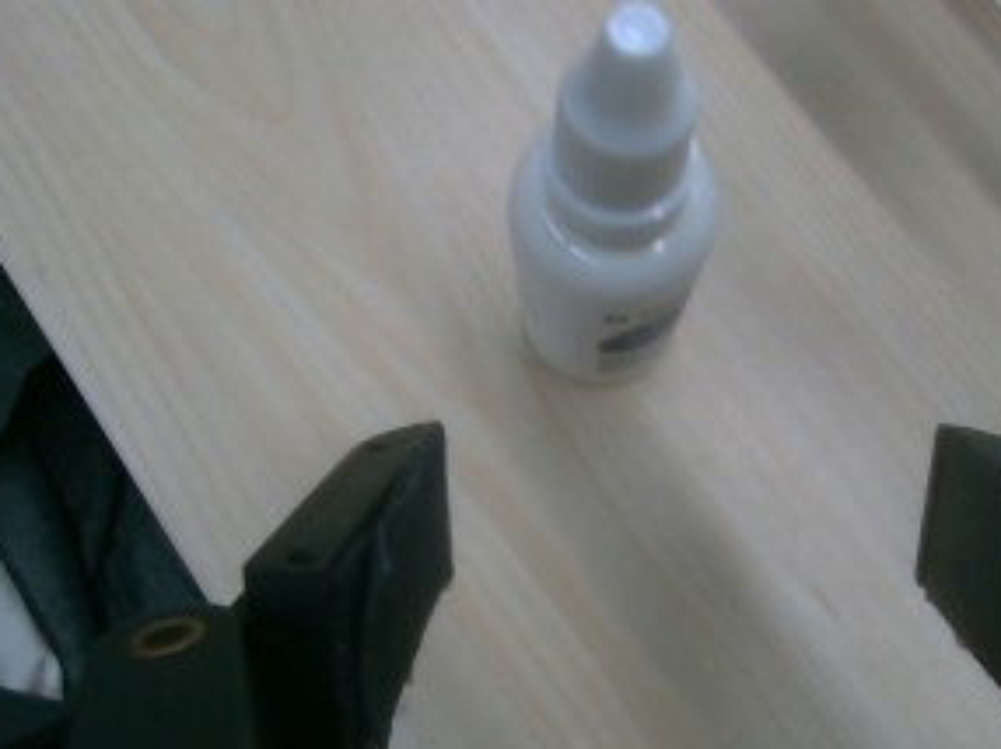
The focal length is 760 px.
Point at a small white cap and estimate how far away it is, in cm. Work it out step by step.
Position in the image: (628, 99)
Opposite edges: (558, 106), (694, 106)
Span in the image = 694 − 558 = 136 px
Physical span ≈ 1.6 cm
Depth = focal length × physical span / span in the image = 760 × 1.6 / 136 = 8.9 cm
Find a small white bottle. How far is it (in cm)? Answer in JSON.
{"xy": [614, 201], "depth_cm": 9.8}
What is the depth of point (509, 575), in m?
0.146
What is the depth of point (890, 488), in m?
0.154
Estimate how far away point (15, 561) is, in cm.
21.7
